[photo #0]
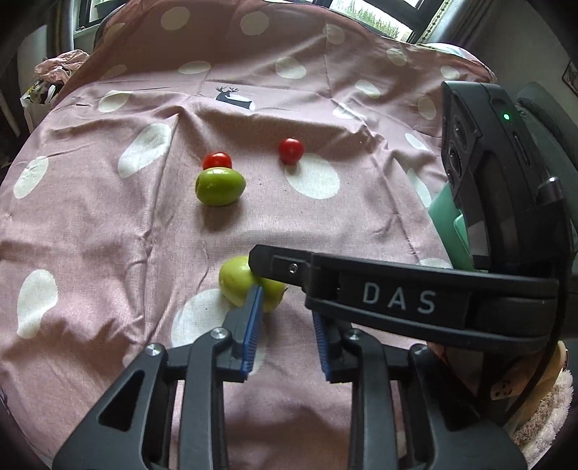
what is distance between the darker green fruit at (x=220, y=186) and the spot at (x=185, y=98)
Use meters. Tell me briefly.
About 0.162 m.
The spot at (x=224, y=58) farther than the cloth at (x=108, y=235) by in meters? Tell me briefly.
My estimate is 0.207 m.
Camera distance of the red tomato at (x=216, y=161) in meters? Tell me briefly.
Roughly 0.184 m.
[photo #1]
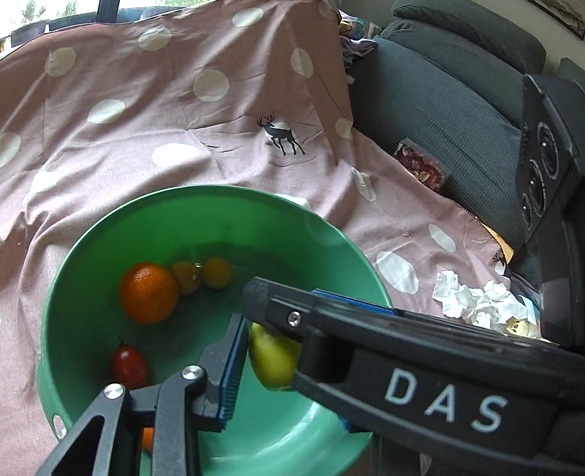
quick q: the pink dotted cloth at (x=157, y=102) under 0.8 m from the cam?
yes
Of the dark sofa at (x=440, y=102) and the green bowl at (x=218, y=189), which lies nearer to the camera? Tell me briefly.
The green bowl, it seems.
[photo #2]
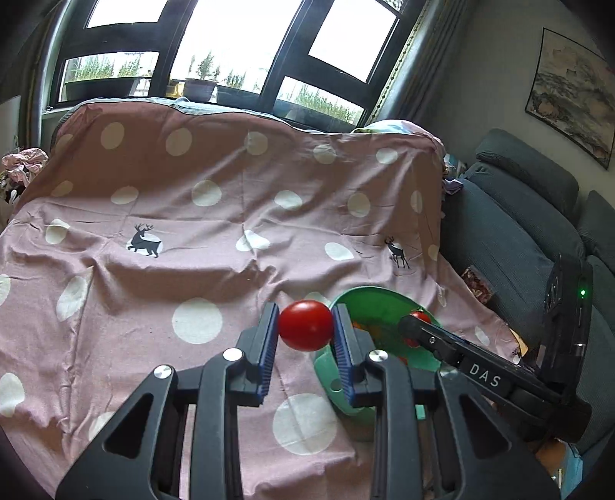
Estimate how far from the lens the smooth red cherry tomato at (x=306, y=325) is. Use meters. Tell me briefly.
Estimated at 0.106 m.
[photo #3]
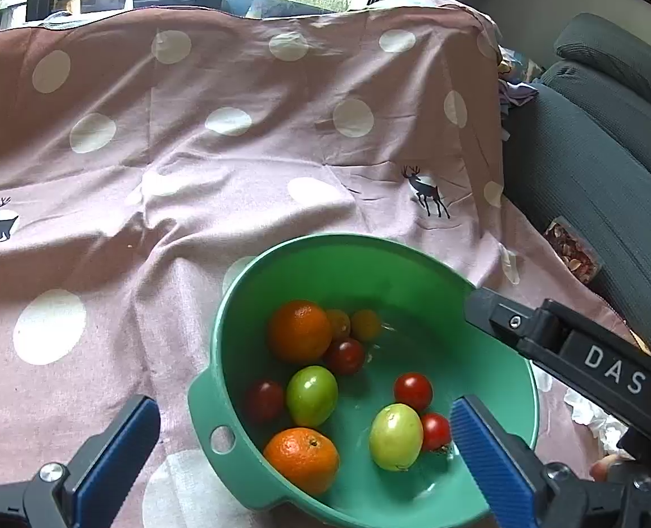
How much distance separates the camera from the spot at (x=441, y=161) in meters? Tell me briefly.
It's roughly 0.537 m from the lens.
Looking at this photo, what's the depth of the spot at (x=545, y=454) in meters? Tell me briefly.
0.243 m, roughly.
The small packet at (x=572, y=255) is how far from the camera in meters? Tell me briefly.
Somewhere near 0.487 m.
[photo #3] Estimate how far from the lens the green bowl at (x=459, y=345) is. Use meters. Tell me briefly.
About 0.257 m.
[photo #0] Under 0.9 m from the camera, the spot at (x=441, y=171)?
yes
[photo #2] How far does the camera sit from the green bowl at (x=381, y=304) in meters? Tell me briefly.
The camera is 0.341 m from the green bowl at (x=381, y=304).
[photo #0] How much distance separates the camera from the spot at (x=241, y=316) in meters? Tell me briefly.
Close to 0.094 m.
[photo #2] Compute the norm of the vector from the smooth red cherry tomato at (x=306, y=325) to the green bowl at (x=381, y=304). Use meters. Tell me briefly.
Just about 0.264 m.
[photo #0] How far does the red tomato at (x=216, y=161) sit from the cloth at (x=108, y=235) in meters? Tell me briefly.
It's about 0.114 m.
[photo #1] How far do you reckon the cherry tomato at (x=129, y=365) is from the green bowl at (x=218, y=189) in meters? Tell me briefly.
Approximately 0.139 m.
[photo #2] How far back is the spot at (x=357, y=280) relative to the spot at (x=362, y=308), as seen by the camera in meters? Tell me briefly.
Approximately 0.117 m.
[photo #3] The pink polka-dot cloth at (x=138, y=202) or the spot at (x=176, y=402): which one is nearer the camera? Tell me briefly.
The closer one is the spot at (x=176, y=402).
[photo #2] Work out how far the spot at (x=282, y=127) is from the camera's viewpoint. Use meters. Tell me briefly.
I'd say 0.586 m.
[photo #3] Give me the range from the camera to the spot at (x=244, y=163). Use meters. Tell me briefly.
Approximately 0.431 m.
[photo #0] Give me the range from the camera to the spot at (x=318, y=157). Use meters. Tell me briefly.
About 0.259 m.
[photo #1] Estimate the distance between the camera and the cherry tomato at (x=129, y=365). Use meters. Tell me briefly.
0.130 m from the camera.
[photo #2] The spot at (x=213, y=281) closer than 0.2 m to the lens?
no
